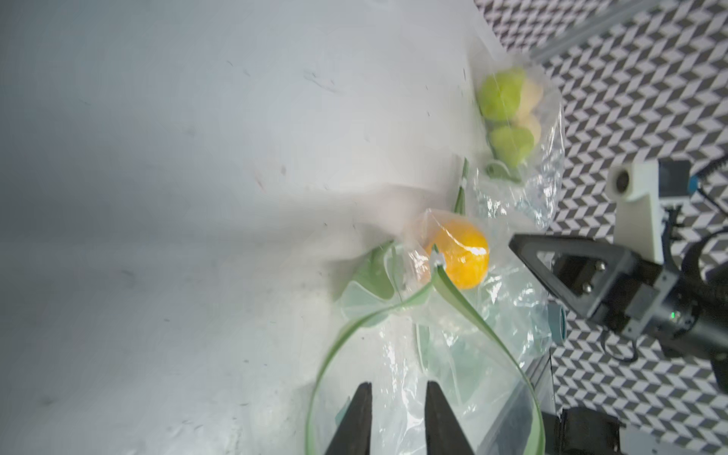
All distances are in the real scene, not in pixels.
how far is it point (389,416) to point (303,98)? approx 0.276 metres
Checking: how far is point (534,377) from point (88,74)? Roughly 0.786 metres.
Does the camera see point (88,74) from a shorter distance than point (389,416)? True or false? true
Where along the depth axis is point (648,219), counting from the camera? The depth is 0.223 metres.
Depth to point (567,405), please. About 0.677 metres from the camera.
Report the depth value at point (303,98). Estimated at 0.206 metres.
